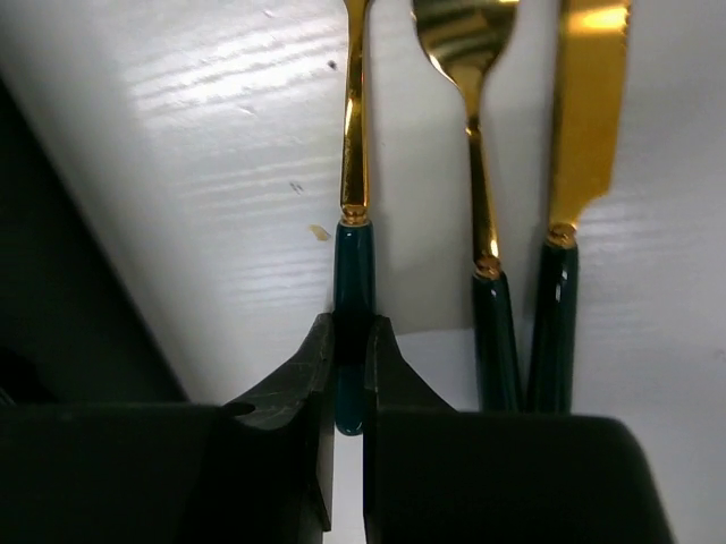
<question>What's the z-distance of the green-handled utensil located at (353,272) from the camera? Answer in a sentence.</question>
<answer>From the lens, the green-handled utensil located at (353,272) is about 5.1 inches away.</answer>
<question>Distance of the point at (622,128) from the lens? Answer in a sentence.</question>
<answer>The camera sees the point at (622,128) at a depth of 4.3 inches.</answer>
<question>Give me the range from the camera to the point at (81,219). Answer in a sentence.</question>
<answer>The camera's distance to the point at (81,219) comes out to 5.5 inches.</answer>
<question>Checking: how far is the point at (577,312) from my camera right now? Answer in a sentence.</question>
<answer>Judging by eye, the point at (577,312) is 5.4 inches from the camera.</answer>
